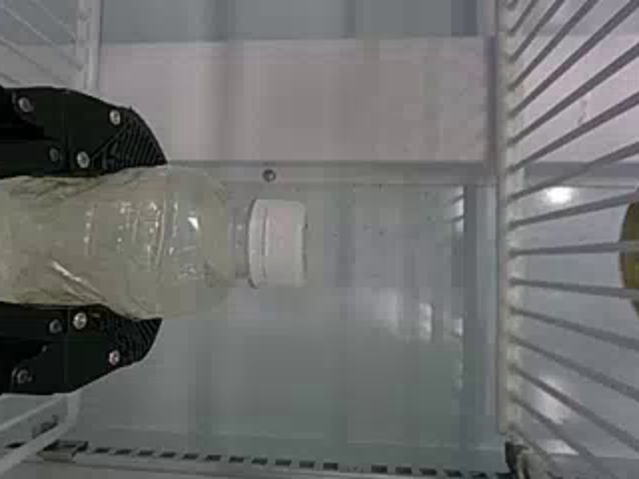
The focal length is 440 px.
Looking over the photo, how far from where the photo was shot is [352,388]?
0.29 m

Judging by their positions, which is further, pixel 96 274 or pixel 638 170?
pixel 638 170

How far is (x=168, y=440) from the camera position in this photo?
0.913ft

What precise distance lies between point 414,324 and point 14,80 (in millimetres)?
310

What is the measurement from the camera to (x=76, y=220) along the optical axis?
0.13 meters

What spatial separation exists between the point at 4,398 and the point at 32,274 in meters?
0.21

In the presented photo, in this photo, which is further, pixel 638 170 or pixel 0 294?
pixel 638 170

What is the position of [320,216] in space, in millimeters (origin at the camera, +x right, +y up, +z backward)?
(0, 16, -301)

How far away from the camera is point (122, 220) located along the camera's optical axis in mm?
133

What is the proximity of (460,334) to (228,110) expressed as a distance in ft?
0.71

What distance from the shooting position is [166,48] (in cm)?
29.3

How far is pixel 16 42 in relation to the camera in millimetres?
294

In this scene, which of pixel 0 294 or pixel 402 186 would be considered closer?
pixel 0 294

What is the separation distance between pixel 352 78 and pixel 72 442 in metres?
0.30

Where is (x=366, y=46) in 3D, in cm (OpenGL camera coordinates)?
(3.1, 12.7, -28.6)

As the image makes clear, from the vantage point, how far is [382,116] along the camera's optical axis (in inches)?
11.20

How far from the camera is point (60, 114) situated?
0.12 m

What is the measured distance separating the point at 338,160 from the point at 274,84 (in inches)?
2.63

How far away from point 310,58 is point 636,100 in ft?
0.63

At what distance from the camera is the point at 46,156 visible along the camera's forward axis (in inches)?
4.77

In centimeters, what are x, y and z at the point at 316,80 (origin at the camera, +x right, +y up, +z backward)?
(-0.2, 10.6, -28.7)
